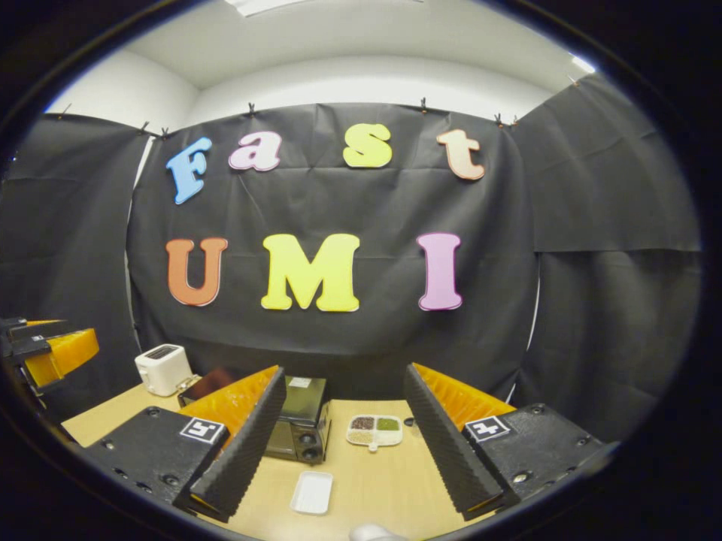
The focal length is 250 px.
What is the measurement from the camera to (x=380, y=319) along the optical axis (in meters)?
0.763

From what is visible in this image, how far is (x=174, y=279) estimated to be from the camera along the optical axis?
2.498 ft

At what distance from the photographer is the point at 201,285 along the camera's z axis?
76.4 cm

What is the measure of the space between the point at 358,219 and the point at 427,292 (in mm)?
353

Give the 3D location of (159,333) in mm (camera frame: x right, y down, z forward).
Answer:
(-887, 320, 764)

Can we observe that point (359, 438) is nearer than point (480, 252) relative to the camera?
Yes

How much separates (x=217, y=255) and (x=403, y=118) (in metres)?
0.962

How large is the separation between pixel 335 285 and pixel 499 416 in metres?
0.724

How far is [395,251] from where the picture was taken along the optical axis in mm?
779

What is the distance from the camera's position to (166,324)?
761 millimetres

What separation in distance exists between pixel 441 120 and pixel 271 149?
72.7 cm

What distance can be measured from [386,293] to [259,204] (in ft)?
1.874

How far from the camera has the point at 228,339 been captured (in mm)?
757

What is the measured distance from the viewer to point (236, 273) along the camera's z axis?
76.6 cm

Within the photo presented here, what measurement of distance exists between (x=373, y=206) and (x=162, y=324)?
1032 millimetres

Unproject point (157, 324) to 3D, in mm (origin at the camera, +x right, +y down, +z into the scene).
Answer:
(-893, 272, 763)

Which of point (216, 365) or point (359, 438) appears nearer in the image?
point (359, 438)

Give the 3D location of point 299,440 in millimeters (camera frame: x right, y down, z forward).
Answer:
(-117, 396, 368)

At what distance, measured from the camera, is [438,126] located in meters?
0.808

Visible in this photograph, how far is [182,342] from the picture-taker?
75.7 cm
